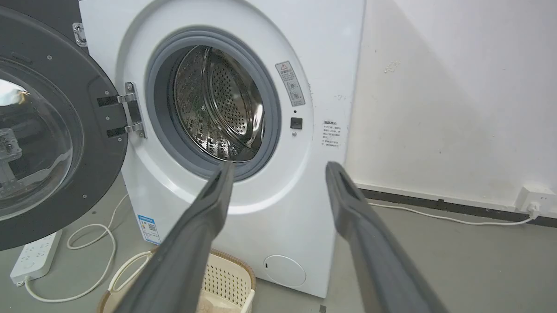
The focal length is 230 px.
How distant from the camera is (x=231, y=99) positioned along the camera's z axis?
855mm

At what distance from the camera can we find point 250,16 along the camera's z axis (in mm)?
381

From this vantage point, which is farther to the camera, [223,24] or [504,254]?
[504,254]

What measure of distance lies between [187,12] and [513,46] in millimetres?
928

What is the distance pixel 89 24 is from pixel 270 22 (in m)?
0.427

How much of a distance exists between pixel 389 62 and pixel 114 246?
115.0cm

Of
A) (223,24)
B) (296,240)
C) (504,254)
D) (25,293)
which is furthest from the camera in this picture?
(504,254)

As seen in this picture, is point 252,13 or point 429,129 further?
point 429,129

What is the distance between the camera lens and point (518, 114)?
0.735 m

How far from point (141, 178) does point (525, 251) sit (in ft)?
4.062

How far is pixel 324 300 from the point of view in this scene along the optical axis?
0.615 meters

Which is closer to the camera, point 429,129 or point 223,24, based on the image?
point 223,24

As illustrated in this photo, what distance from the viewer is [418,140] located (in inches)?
33.82

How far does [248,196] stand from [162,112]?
30.2 centimetres

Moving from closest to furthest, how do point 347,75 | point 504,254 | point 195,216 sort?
point 195,216 < point 347,75 < point 504,254

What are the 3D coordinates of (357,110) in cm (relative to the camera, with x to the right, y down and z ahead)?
(30.3, -17.7, 88.4)

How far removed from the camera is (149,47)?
474 millimetres

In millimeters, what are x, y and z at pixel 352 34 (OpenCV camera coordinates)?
(110, -181, 335)

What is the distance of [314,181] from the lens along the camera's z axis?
45.3 cm

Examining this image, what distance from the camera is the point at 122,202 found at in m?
1.001

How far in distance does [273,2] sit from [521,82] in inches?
33.59

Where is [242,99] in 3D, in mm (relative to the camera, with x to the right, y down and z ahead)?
(-137, -217, 854)

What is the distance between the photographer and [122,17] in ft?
1.465
